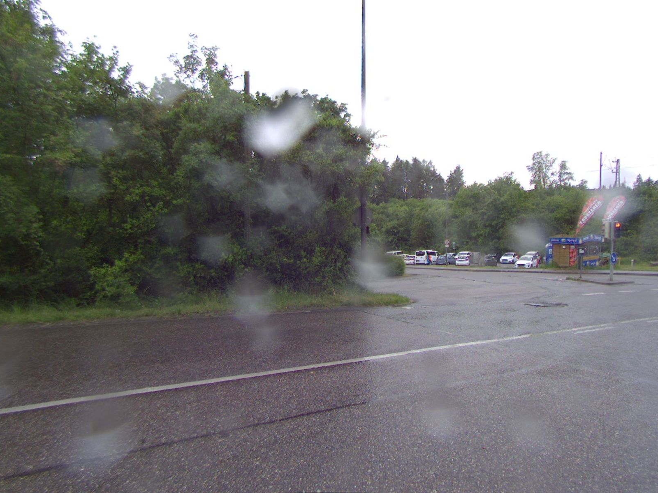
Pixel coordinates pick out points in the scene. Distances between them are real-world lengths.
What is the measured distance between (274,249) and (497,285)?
34.9 feet

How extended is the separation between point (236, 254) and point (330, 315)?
10.2 ft

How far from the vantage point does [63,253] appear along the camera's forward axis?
8.66 metres

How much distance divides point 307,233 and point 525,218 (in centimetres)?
5717

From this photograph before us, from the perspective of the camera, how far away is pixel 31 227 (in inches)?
312

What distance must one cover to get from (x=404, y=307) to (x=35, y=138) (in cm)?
911

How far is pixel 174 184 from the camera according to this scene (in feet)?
31.8

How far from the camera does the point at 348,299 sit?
1060 centimetres

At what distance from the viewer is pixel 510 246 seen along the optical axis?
61.9 m

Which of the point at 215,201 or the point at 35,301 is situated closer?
the point at 35,301

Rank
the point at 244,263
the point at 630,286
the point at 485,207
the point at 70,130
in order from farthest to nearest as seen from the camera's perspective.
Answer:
the point at 485,207, the point at 630,286, the point at 244,263, the point at 70,130

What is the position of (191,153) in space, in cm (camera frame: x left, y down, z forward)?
(306, -199, 906)

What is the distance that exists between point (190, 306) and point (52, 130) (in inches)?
178

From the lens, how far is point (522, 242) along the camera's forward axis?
196 feet

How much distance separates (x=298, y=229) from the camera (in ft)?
42.9

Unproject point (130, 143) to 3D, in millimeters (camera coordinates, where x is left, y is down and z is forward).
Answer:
(4519, -2245, 9268)

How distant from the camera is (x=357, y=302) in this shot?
1079cm

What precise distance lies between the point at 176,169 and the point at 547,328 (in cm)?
860

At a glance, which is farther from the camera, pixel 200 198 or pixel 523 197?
pixel 523 197

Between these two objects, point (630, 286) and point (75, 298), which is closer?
point (75, 298)

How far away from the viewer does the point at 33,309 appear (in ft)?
25.0

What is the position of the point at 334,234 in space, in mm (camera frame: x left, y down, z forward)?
(-165, -334, 11547)

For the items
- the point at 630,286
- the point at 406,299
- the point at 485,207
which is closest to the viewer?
the point at 406,299
